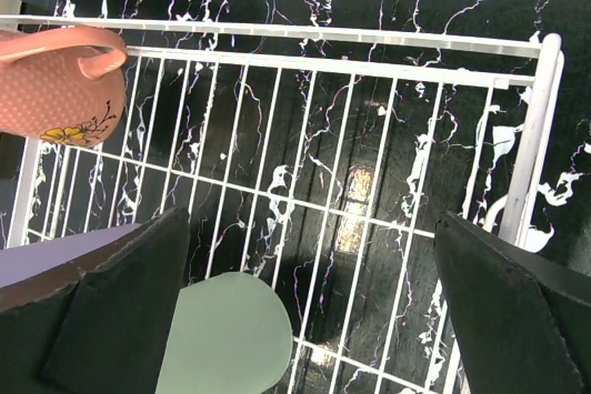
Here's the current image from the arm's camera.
Q: is the rack at (531,150) on the gripper's right side
A: Yes
Q: For this image, determine the depth of the green cup at (221,350). Round it. Reply in plain English.
A: The green cup at (221,350) sits 22 centimeters from the camera.
Q: Lateral offset direction of the terracotta cup at (43,83) relative to the TCP: left or right? Reply in plain English.
A: Measured against the claw, the terracotta cup at (43,83) lies left.
Q: Is the green cup at (221,350) right of the gripper or left of it? Reply in plain English.
A: The green cup at (221,350) is positioned to the gripper's left.
Q: Would the gripper still be short of the terracotta cup at (43,83) after advancing 20 centimeters in the direction it points?
A: No
